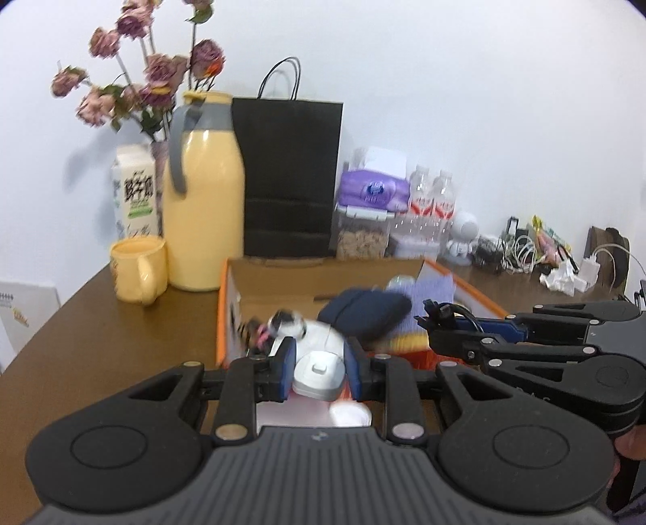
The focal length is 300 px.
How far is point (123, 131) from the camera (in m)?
0.553
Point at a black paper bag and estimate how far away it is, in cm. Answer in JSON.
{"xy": [289, 178], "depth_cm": 55.6}
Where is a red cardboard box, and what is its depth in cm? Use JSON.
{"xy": [226, 307], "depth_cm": 29.9}
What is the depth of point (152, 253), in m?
0.395
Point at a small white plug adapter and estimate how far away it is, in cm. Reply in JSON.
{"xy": [319, 376], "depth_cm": 12.3}
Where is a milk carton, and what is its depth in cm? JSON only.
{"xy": [135, 192], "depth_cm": 46.0}
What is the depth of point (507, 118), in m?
0.652
